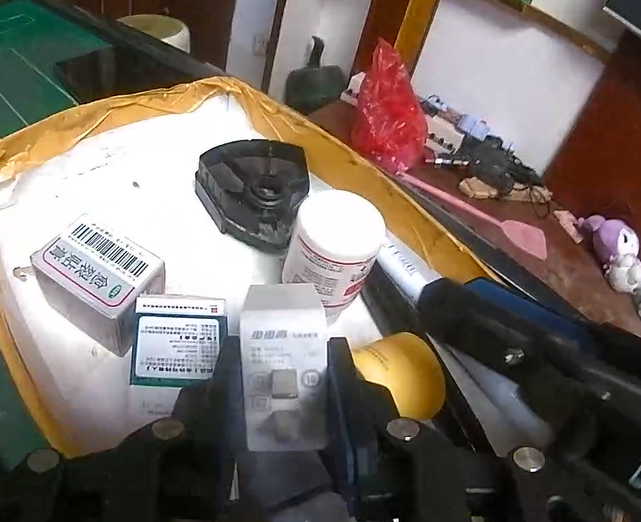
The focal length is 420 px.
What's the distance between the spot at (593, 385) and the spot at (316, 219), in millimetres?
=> 104 mm
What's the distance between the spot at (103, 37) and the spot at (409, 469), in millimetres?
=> 404 mm
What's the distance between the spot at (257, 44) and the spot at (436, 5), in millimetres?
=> 675 mm
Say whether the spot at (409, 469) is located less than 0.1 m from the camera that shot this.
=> yes
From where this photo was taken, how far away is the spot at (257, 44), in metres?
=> 1.307 m
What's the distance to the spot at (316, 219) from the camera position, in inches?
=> 5.8 in
